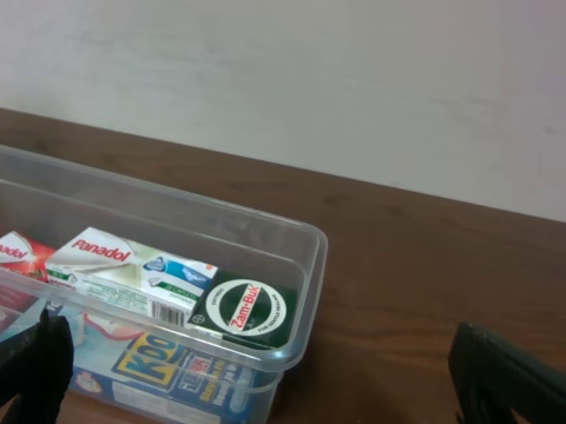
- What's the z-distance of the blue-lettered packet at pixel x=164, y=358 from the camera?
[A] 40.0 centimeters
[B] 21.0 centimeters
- [B] 21.0 centimeters
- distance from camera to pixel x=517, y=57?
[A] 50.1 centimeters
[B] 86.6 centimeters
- [A] 50.1 centimeters
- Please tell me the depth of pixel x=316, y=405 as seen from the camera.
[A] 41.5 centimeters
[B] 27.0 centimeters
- [B] 27.0 centimeters
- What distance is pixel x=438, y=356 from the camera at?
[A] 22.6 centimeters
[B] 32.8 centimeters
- [B] 32.8 centimeters
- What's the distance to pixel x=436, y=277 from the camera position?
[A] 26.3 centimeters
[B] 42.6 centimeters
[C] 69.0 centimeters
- [B] 42.6 centimeters
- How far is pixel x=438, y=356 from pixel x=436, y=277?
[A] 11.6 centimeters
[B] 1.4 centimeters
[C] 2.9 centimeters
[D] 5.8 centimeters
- [A] 11.6 centimeters
